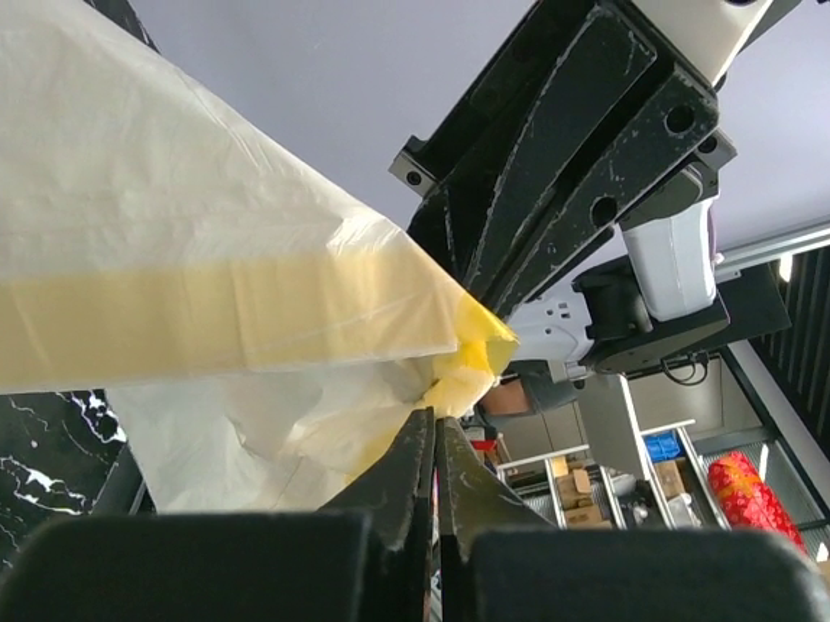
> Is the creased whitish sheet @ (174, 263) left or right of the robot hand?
Left.
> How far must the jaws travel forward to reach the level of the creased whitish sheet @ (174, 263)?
~0.011 meters.
